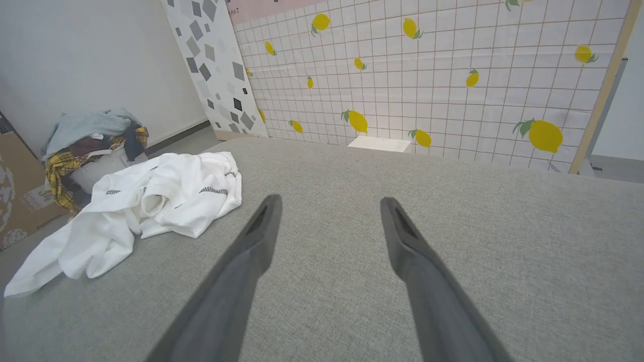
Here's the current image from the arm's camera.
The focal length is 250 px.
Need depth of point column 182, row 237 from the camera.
The camera is 32 centimetres from point column 182, row 237.
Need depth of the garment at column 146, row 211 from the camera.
The camera is 33 centimetres from the garment at column 146, row 211.
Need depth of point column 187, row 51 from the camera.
The camera is 137 centimetres from point column 187, row 51.
